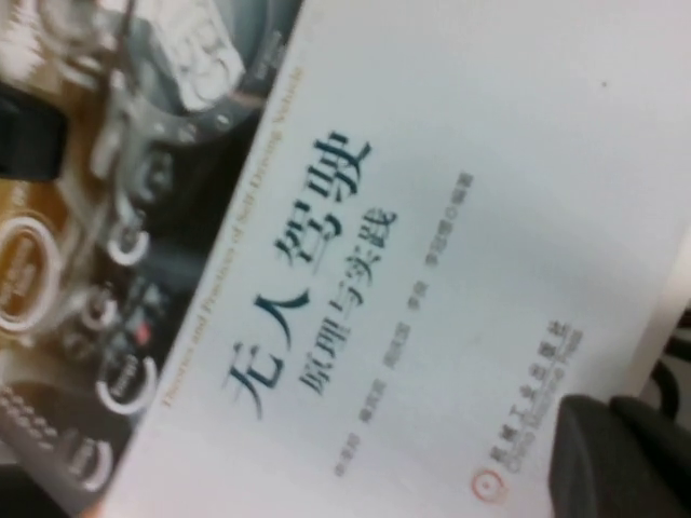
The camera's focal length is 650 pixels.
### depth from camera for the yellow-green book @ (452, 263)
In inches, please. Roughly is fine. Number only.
no yellow-green book in view

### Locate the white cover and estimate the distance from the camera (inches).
(432, 271), 6 in

